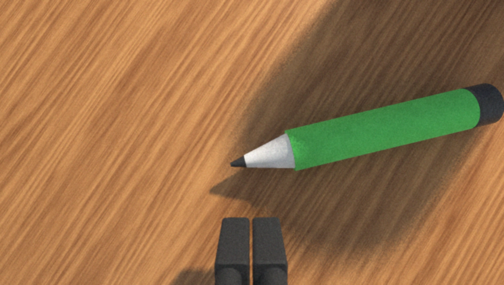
the marker from gripper fingertips (centimetres): 5.5
pixel (133, 255) L-R distance from jaws (centimetres; use signs: + is right): -4.1
alignment offset from the tool axis to pixel (35, 176) (centimetres; use signs: + is right and up): [-7.7, 1.6]
finger alignment to pixel (55, 15) (centimetres; use signs: + is right and up): [-7.3, 7.3]
up/down move to align with pixel (133, 255) (tool frame) (centimetres; count up as positive): -1.0
